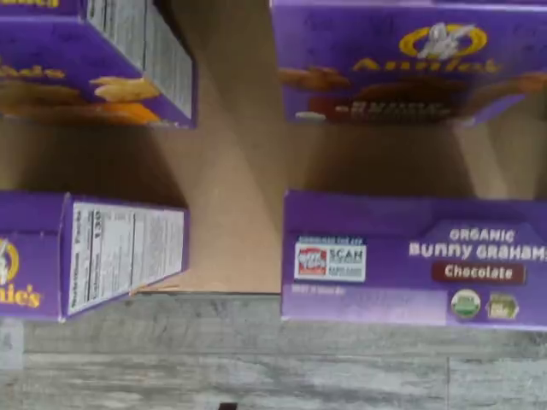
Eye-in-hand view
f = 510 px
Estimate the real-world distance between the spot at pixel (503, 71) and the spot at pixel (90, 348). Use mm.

approx. 393 millimetres

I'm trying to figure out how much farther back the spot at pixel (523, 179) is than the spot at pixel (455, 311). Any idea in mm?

approx. 196 millimetres

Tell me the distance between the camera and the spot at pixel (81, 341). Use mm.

approx. 459 millimetres

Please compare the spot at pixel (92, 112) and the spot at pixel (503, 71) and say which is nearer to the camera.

the spot at pixel (503, 71)

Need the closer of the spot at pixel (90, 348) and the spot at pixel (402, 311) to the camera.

the spot at pixel (402, 311)

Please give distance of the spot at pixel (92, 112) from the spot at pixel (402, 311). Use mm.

approx. 244 millimetres

